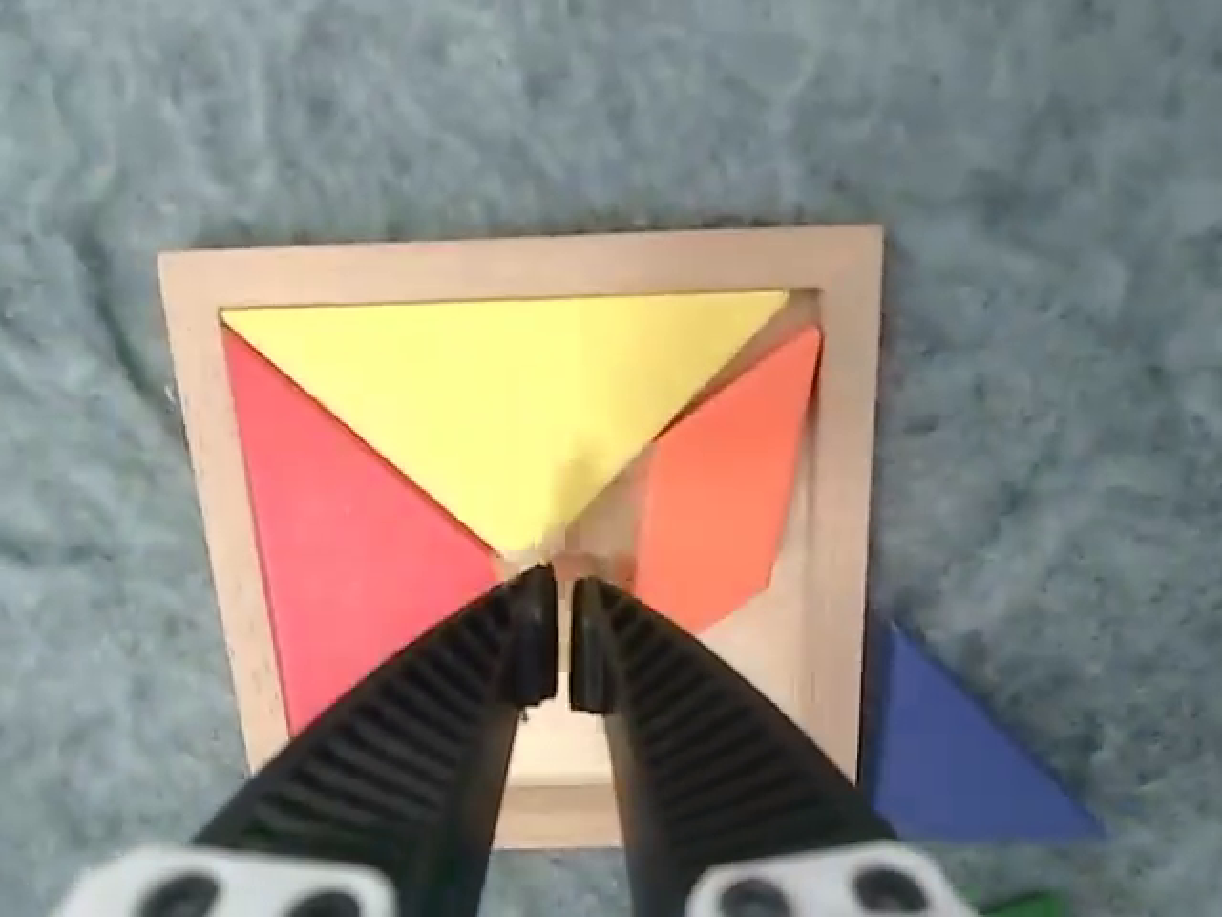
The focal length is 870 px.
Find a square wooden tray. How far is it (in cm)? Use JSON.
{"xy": [852, 480], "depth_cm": 15.7}
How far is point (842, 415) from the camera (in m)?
0.15
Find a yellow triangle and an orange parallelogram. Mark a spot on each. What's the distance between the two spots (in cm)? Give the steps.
Yellow triangle: pixel (506, 394), depth ≈ 15.1 cm
Orange parallelogram: pixel (718, 488), depth ≈ 15.6 cm
Offset in the image plane ≈ 4.1 cm
Depth offset = 15.6 - 15.1 = 0.5 cm
Straight-line distance = sqrt(offset in the image plane^2 + depth offset^2) = sqrt(4.1^2 + 0.5^2) = 4.1 cm
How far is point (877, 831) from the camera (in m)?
0.08
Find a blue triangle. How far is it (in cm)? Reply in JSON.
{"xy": [946, 753], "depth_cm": 17.0}
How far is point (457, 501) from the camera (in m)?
0.16
